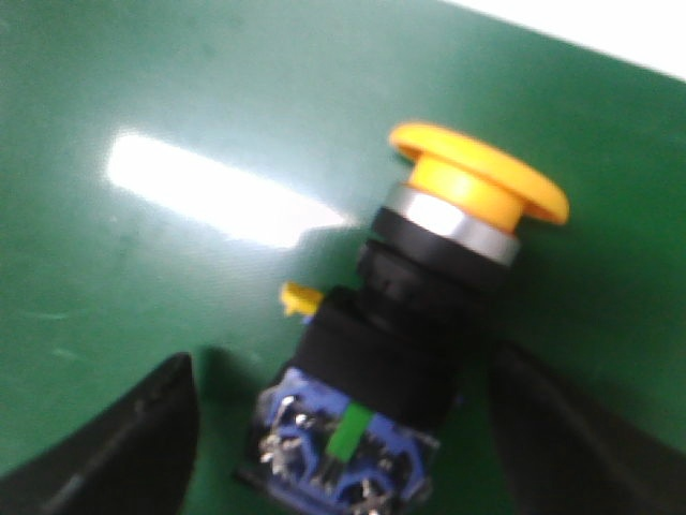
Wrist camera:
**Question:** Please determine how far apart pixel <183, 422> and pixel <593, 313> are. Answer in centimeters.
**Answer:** 9

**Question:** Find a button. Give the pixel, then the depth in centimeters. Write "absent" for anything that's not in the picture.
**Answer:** <430, 310>, 9 centimetres

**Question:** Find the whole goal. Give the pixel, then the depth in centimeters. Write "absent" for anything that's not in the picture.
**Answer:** absent

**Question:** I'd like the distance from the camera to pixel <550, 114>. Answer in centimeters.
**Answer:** 12

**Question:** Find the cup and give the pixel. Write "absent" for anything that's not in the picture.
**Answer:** absent

